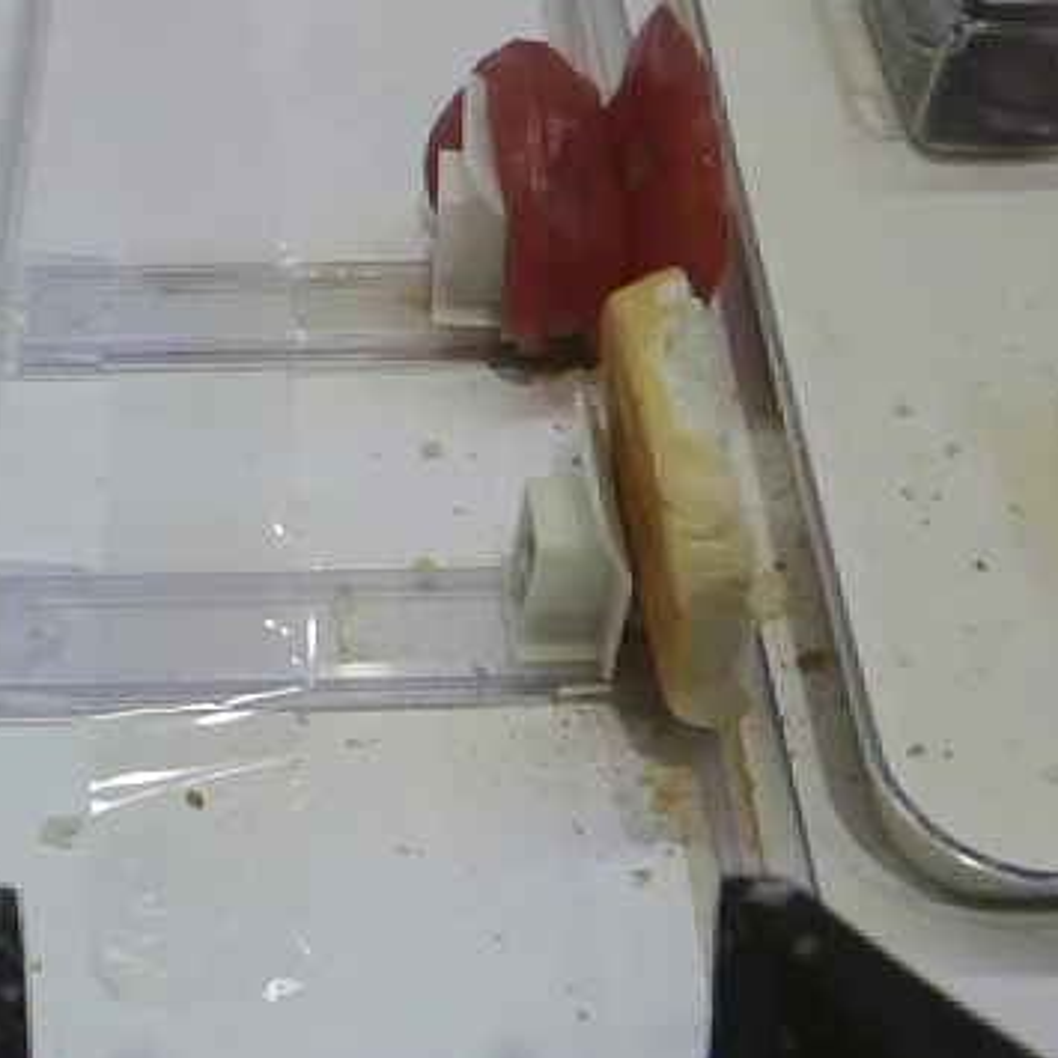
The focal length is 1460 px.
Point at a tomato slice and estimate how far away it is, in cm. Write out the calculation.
Position in the image: (666, 135)
Edge pixels: (615, 163), (721, 147)
Span in pixels = √((721 − 615)² + (163 − 147)²) = 107 px
True span ≈ 2.5 cm
Distance = focal length × true span / span in pixels = 1460 × 2.5 / 107 = 34.1 cm
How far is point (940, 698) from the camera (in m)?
0.319
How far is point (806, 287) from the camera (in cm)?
38.9
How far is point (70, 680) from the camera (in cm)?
32.2
